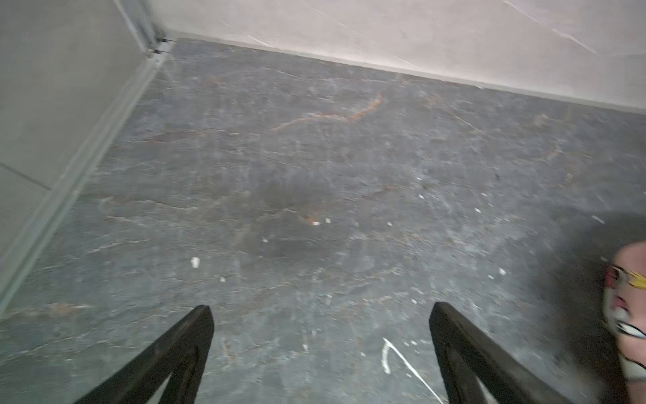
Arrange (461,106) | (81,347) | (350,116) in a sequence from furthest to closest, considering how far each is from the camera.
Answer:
(461,106) > (350,116) > (81,347)

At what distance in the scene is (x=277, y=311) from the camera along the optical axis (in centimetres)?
21.9

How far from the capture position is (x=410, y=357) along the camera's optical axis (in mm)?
212

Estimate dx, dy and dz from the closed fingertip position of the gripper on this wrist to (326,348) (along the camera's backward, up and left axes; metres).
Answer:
(-0.115, -0.085, -0.004)

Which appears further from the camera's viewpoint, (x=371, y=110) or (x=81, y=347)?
(x=371, y=110)

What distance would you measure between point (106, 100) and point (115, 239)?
24.9cm

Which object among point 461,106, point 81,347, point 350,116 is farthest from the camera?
point 461,106

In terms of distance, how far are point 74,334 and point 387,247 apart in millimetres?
302

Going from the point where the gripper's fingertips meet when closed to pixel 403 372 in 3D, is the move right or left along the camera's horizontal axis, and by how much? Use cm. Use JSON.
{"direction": "right", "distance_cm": 7.4}

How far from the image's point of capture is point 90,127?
33.4 cm

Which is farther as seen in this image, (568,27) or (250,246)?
(568,27)

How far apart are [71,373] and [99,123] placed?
1.039 feet

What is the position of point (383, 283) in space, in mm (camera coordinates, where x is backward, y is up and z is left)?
(-238, -91, -63)

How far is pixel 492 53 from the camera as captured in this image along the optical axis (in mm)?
377

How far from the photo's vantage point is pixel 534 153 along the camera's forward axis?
1.093 feet

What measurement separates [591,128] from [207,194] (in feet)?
1.936

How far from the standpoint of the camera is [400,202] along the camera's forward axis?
28.0 centimetres

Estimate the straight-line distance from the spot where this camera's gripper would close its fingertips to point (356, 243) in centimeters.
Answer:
16.4

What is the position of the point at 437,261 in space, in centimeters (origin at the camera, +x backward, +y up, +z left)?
(-25.2, -7.3, -12.8)

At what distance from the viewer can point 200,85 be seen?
1.099 feet

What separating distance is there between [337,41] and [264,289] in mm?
379

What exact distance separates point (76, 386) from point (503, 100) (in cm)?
61.1

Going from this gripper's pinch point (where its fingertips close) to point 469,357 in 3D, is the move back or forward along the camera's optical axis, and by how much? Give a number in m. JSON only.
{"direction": "back", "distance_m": 0.025}

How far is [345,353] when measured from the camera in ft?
0.685

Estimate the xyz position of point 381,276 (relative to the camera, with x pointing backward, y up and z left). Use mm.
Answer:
(-241, -85, -62)

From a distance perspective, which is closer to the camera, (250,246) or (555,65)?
(250,246)

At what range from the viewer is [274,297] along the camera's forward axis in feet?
0.735
